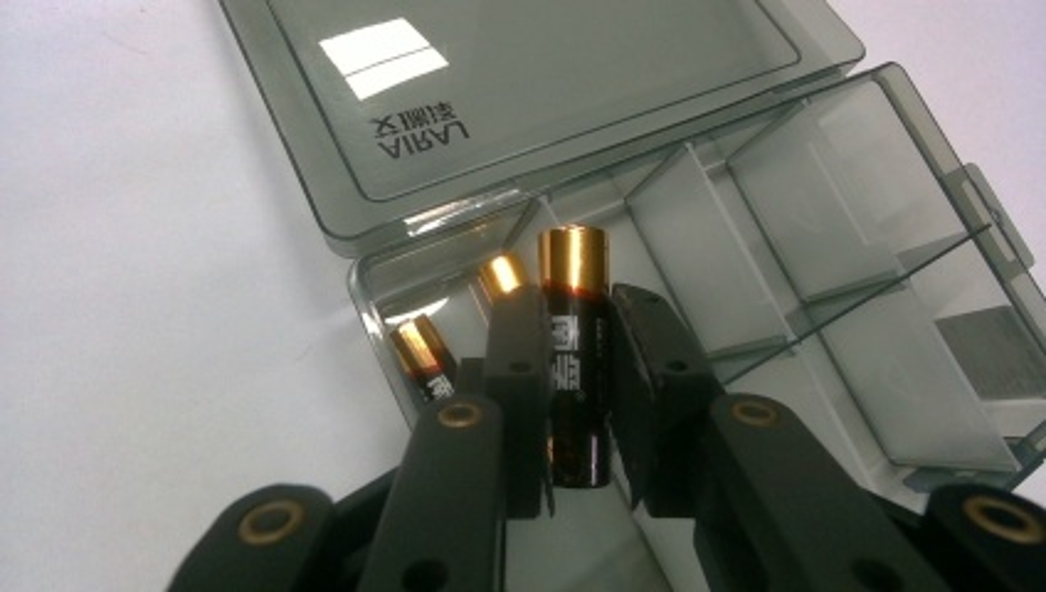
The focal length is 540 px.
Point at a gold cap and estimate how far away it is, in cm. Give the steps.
Location: (571, 245)
Endpoints: (541, 259), (608, 259)
Size in pixels = 608 - 541 = 67 px
Physical size ≈ 1.2 cm
Distance = focal length · physical size / size in pixels = 540 · 1.2 / 67 = 9.7 cm
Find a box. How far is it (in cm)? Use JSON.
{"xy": [881, 279], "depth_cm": 16.5}
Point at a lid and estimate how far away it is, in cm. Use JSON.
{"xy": [432, 97], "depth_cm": 17.2}
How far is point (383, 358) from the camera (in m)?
0.12
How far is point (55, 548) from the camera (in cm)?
12.7
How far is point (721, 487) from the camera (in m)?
0.07
